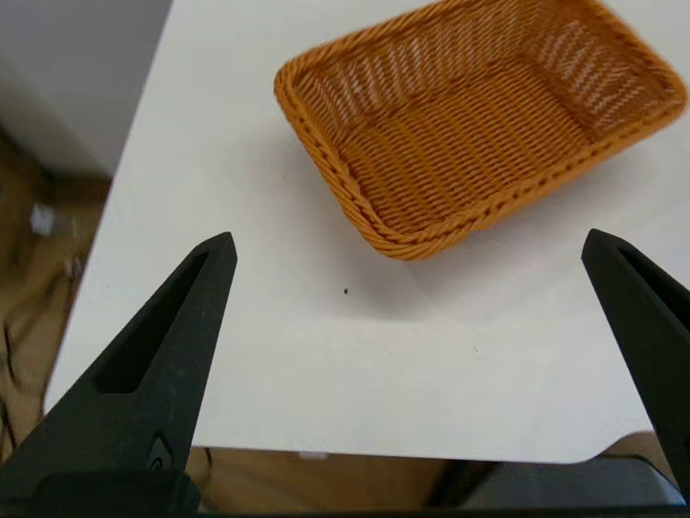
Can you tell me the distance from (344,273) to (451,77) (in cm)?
21.8

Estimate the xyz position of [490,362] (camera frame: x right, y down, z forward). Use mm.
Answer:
(114, 81, 354)

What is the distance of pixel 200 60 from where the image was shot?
0.496 m

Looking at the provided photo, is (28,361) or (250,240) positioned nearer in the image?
(250,240)

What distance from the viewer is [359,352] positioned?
14.29 inches

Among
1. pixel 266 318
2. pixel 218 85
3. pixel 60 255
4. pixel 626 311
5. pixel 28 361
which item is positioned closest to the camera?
pixel 626 311

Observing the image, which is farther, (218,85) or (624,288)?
(218,85)

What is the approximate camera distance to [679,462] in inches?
3.14

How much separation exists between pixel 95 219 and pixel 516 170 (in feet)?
4.233

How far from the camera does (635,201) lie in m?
0.405

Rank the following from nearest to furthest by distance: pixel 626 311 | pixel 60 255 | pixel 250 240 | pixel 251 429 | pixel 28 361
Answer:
1. pixel 626 311
2. pixel 251 429
3. pixel 250 240
4. pixel 28 361
5. pixel 60 255

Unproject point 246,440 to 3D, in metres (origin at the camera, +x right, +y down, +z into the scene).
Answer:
(-0.071, 0.132, 0.341)

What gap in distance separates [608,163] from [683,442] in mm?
412

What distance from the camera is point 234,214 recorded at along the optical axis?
419mm

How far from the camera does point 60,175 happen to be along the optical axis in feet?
4.488

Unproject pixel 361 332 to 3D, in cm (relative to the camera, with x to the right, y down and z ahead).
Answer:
(1.4, 5.9, 36.9)

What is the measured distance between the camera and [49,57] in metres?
0.896

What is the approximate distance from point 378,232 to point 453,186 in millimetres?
131

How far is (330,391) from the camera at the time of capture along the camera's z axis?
0.352 meters

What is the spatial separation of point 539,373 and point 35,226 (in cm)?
140.1

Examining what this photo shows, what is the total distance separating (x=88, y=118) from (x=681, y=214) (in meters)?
1.129

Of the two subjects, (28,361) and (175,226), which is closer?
(175,226)

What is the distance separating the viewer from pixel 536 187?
31.3cm
